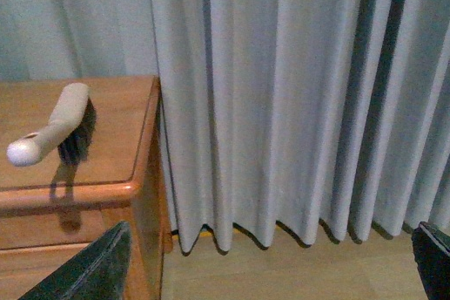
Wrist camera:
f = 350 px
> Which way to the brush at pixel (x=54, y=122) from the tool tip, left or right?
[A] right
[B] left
B
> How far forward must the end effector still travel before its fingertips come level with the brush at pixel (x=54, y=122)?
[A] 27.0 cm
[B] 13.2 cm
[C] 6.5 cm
A
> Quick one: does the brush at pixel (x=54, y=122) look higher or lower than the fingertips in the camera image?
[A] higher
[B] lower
A
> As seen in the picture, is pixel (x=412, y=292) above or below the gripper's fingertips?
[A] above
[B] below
B
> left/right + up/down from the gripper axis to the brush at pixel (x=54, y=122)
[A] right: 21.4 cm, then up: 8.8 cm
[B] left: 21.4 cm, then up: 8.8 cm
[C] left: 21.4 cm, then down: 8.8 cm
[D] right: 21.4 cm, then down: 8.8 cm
C
